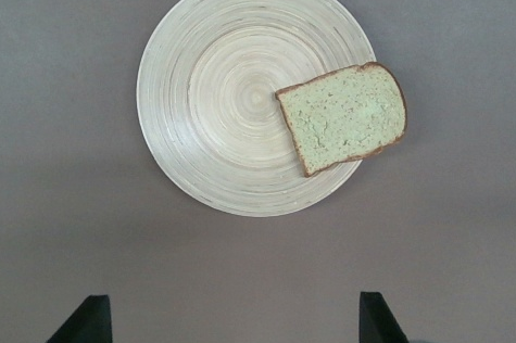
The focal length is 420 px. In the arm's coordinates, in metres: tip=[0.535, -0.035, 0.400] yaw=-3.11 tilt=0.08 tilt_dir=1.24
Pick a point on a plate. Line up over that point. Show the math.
Plate: pixel (250, 35)
Spot straight below the gripper: (264, 141)
Gap right in the image ≈ -0.016 m
Gap up in the image ≈ 0.137 m
Image right, in the arm's axes = (cos(yaw), sin(yaw)) = (cos(-3.11), sin(-3.11)) = (-1.000, -0.032)
Image up, in the arm's axes = (-sin(yaw), cos(yaw)) = (0.032, -1.000)
Move = gap right * image right + gap up * image up = -0.016 * (-1.000, -0.032) + 0.137 * (0.032, -1.000) = (0.020, -0.136) m
Target = tip + move = (0.535, -0.035) + (0.020, -0.136) = (0.555, -0.171) m
Length of the move = sqrt(0.020^2 + (-0.136)^2) = 0.137 m
Already lined up (within 0.02 m)? 0.137 >= 0.02, so no
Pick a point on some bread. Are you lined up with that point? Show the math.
Bread: pixel (343, 115)
Spot straight below the gripper: (264, 141)
Gap right in the image ≈ 0.097 m
Gap up in the image ≈ 0.036 m
Image right, in the arm's axes = (cos(yaw), sin(yaw)) = (cos(-3.11), sin(-3.11)) = (-1.000, -0.032)
Image up, in the arm's axes = (-sin(yaw), cos(yaw)) = (0.032, -1.000)
Move = gap right * image right + gap up * image up = 0.097 * (-1.000, -0.032) + 0.036 * (0.032, -1.000) = (-0.096, -0.039) m
Target = tip + move = (0.535, -0.035) + (-0.096, -0.039) = (0.439, -0.074) m
Length of the move = sqrt((-0.096)^2 + (-0.039)^2) = 0.104 m
Lined up (within 0.02 m)? 0.104 >= 0.02, so no
